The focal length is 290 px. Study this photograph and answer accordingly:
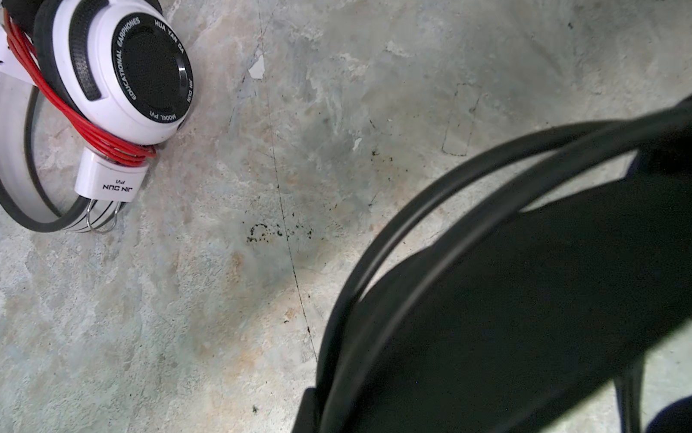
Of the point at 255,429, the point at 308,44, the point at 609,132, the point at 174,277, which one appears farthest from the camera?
the point at 308,44

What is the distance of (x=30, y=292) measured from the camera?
0.253m

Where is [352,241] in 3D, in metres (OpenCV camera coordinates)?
(0.004, 0.020, 0.235)

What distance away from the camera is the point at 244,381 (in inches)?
8.88

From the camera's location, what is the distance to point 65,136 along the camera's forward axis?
27.2 centimetres

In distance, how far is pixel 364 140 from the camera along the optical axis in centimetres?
24.6

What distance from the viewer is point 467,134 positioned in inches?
9.45

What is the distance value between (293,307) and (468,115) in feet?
0.656

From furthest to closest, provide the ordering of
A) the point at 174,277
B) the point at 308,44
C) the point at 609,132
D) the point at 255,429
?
1. the point at 308,44
2. the point at 174,277
3. the point at 255,429
4. the point at 609,132

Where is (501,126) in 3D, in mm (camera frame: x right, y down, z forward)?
(119, -64, 239)

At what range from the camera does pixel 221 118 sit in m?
0.260

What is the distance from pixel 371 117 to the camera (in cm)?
24.9

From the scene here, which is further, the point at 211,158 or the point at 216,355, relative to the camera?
the point at 211,158

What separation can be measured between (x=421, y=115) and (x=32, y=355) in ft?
1.336

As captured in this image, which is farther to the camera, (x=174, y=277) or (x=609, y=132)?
(x=174, y=277)

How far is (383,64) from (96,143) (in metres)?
0.228

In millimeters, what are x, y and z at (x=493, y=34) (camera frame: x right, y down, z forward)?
(115, -134, 250)

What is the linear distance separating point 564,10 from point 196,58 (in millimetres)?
309

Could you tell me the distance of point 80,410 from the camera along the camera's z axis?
0.233 m

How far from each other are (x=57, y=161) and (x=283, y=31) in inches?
9.92

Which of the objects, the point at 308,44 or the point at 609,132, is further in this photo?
the point at 308,44

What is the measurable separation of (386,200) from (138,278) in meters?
0.229

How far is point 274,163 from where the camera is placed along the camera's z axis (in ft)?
0.820
